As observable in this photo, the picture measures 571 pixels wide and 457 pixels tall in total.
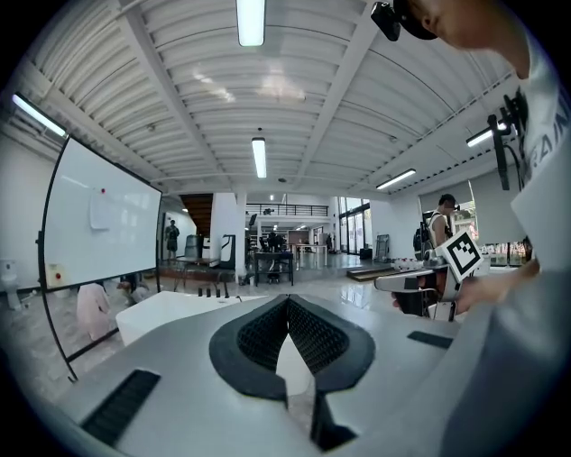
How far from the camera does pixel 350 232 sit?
5.469 meters

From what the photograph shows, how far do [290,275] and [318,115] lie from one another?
148.22 inches

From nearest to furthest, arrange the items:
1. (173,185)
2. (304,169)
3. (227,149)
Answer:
1. (227,149)
2. (304,169)
3. (173,185)

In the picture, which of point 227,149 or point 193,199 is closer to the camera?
point 227,149

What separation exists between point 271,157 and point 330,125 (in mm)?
1366

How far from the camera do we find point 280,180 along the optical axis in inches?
119.17

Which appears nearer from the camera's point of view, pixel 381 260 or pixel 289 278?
pixel 289 278

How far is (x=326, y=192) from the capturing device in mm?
4140

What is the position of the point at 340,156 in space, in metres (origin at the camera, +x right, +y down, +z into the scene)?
(1.148, -1.516, 2.539)

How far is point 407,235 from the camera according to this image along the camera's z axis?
381.2 centimetres

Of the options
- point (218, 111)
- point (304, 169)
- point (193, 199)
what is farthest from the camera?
point (193, 199)

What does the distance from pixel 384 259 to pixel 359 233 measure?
1.457 metres

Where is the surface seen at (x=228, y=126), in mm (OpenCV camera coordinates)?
(-890, -1590, 1744)

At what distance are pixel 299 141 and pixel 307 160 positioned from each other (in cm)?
47.6

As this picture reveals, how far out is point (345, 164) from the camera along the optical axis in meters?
2.839

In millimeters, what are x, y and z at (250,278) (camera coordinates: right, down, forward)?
(-938, 1324, 3454)

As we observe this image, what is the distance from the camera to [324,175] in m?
3.436

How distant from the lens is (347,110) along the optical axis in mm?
1402

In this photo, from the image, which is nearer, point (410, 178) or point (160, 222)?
point (410, 178)

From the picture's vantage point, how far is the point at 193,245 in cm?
445.6

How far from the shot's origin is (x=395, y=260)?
13.467 feet

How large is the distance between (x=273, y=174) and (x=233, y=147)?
1377 millimetres

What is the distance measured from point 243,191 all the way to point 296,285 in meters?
3.076
